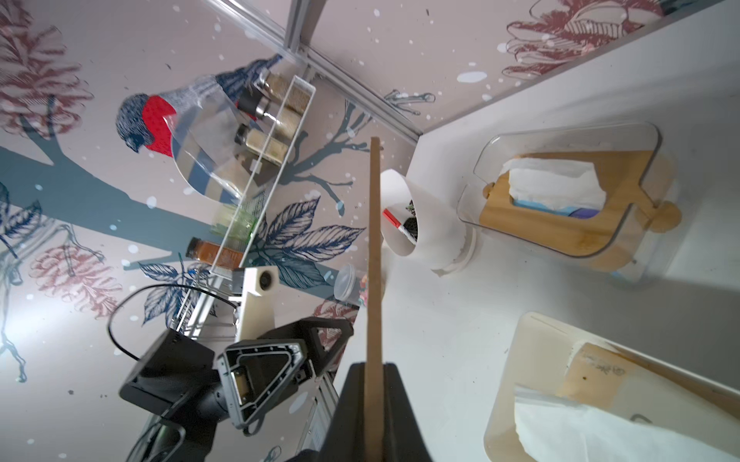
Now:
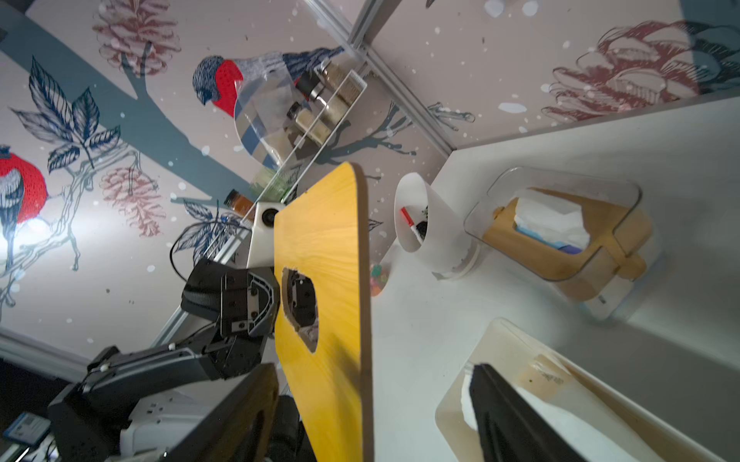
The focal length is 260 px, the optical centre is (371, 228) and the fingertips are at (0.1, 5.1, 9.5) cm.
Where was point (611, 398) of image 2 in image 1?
[692, 382]
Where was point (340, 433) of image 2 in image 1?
out of view
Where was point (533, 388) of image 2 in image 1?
[592, 388]
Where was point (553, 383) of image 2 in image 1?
[613, 375]
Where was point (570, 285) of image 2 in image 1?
[604, 256]
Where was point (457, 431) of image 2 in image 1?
[516, 459]
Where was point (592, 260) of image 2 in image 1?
[624, 222]
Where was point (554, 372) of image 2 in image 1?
[610, 362]
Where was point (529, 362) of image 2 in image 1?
[576, 355]
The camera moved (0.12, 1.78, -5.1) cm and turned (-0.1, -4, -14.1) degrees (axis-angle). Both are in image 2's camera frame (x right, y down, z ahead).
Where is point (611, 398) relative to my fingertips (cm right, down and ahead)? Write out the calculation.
Same point in image 1: (692, 382)
Lens distortion: small
Without the rotation = (692, 382) rotated by (0.1, 4, 14.1) degrees = (688, 478)
Parallax in y = 478 - 398 = 80 px
Pixels from centre = 478 - 228 = 250 px
Depth = (focal length * move down - pixels from centre * move ahead) / parallax = (260 * 1.78 - 250 * (-5.1)) / 80 = (462.8 - (-1275)) / 80 = 1737.8 / 80 = 21.7 cm
Right of the camera: about 20.1 cm
Down from the camera: about 13.3 cm
From the fingertips = (right, down, depth) - fingertips = (20.1, 13.3, 21.7) - (0.1, 5.1, 9.5) = (20.0, 8.2, 12.2) cm
Would the fingertips close on that exact spot? no
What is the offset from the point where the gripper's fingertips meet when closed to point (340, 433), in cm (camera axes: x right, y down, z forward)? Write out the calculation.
Same point in image 1: out of view, so can't triangulate
Depth by eye: about 9.1 cm
Right of the camera: about -1.1 cm
Down from the camera: about 6.7 cm
From the fingertips = (right, down, depth) - fingertips = (-1.1, 6.7, 9.1) - (0.1, 5.1, 9.5) = (-1.2, 1.6, -0.4) cm
Would the fingertips close on that exact spot? maybe
